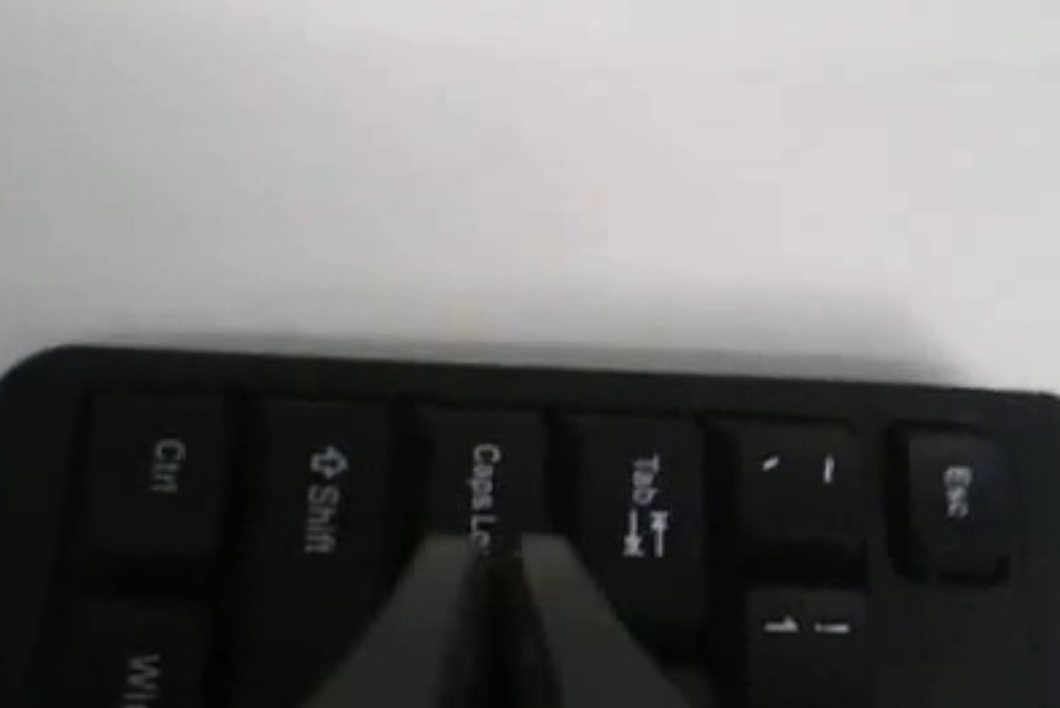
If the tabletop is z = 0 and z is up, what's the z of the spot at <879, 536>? 0.017 meters
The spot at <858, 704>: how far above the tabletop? 0.019 meters
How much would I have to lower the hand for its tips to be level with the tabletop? 0.045 meters
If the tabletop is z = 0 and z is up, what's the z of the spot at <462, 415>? 0.018 meters
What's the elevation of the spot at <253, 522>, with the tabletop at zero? 0.016 meters
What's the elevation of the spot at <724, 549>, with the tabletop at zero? 0.018 meters
